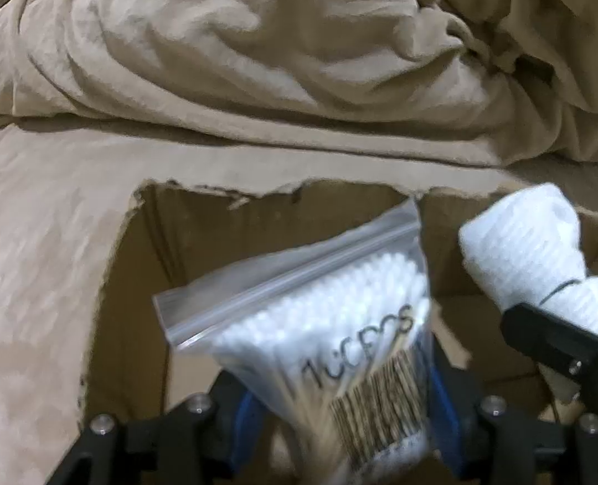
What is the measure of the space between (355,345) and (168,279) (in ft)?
0.32

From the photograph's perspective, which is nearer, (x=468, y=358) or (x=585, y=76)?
(x=468, y=358)

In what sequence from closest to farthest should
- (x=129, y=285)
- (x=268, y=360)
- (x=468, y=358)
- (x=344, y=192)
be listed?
(x=268, y=360), (x=129, y=285), (x=344, y=192), (x=468, y=358)

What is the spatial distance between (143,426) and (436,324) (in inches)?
5.68

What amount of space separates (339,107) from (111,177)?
18.7cm

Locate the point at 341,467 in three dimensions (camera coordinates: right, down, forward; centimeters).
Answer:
(1.0, 6.3, 7.9)

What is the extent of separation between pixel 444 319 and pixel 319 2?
21.8cm

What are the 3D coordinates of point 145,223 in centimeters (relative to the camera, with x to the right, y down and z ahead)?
(-5.9, -0.8, 12.1)

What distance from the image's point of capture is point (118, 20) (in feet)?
0.73

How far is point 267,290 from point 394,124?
22.5 centimetres

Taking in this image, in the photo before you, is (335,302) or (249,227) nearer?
(335,302)

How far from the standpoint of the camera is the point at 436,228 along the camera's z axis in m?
0.14

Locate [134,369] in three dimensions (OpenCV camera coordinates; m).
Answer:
(-0.060, 0.044, 0.105)

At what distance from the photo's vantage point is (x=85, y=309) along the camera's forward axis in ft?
0.53

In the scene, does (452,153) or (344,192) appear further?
(452,153)

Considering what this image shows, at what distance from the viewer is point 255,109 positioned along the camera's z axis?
258 mm

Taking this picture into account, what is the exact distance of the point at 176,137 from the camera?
0.27 m

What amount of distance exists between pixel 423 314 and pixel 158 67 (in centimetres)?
27.5

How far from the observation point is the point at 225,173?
9.41 inches

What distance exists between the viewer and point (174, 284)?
0.15 metres

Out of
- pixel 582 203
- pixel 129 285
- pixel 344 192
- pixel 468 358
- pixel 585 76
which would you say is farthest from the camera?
pixel 582 203

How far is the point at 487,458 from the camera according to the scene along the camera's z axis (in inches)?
2.17

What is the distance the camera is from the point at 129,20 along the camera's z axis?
0.726 feet
